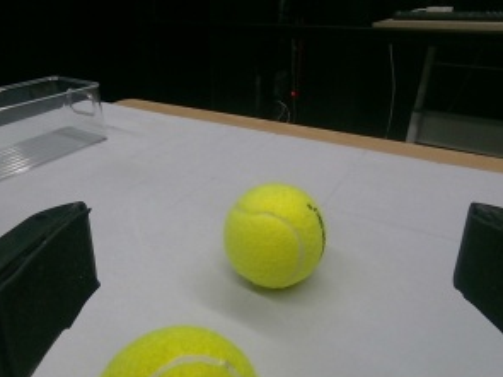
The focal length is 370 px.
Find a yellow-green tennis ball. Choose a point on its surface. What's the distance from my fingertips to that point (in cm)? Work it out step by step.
Where the fingertips would meet: pixel (272, 226), depth ~ 11.2 cm
Yellow-green tennis ball: pixel (181, 369), depth ~ 12.1 cm
Ahead = object depth - fingertip depth = 12.1 - 11.2 = 0.9 cm
Right of the fingertips ~ -2.9 cm
Down from the fingertips ~ 4.7 cm
Distance = sqrt(ahead**2 + right**2 + down**2) = sqrt(0.9**2 + (-2.9)**2 + 4.7**2) = 5.6 cm
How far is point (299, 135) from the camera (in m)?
0.52
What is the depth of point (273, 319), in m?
0.22
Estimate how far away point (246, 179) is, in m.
0.38
